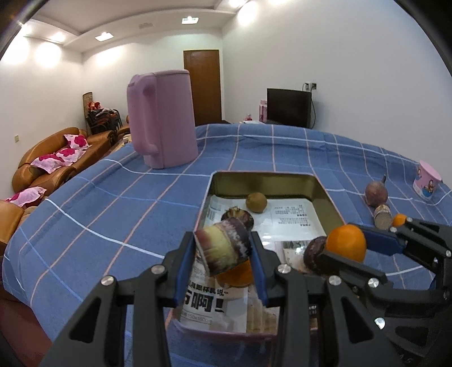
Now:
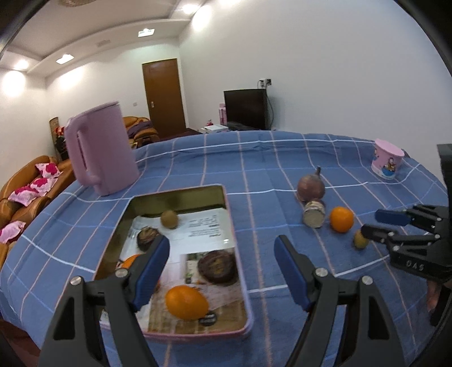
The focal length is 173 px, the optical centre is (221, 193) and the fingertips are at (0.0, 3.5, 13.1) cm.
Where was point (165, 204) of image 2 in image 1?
[245, 187]
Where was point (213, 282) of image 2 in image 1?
[317, 272]
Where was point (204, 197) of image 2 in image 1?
[289, 185]
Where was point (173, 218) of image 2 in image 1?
[264, 202]
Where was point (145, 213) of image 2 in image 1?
[220, 193]
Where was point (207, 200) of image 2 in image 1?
[292, 189]
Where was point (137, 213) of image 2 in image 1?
[215, 190]
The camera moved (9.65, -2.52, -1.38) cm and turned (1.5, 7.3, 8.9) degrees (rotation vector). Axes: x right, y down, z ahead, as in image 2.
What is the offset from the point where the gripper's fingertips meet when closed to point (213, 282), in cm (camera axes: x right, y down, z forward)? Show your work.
In image 1: (317, 272)
Lens distortion: too large to triangulate
Estimated depth ≈ 15.7 cm
Right of the camera ≈ -0.7 cm
Down from the camera ≈ 8.9 cm
From the fingertips = (right, down, depth) - fingertips = (-0.7, 8.9, 15.7) - (0.0, 3.5, 13.1) = (-0.7, 5.4, 2.6) cm
Between the fingers? no
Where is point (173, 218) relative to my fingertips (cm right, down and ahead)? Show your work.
In image 1: (264, 202)
Lens distortion: small
Without the rotation = (264, 202) rotated by (-1.5, -7.3, -8.9) degrees = (243, 201)
Disparity in x = 243 - 173 = 70 px
Pixels from centre = 243 - 221 = 22 px
Depth = (focal length × move right - pixels from centre × move ahead) / disparity = (173 × 9.65 - 22 × (-1.38)) / 70 = (1669.45 - (-30.36)) / 70 = 1699.81 / 70 = 24.3 cm
Right of the camera ≈ -6.9 cm
Down from the camera ≈ 3.8 cm
From the fingertips = (right, down, depth) - fingertips = (-6.9, 3.8, 24.3) - (0.0, 3.5, 13.1) = (-6.9, 0.3, 11.2) cm
Between the fingers? no
